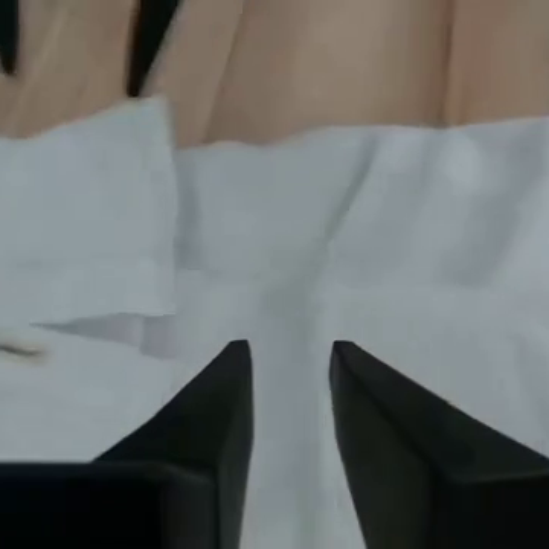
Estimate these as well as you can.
**Side of the cloth at 491,249 with respect to the end effector: left or right?**
Right

**How deep is the cloth at 491,249 relative to the fingertips, in the gripper's pointing direction?**
Approx. 0.139 meters

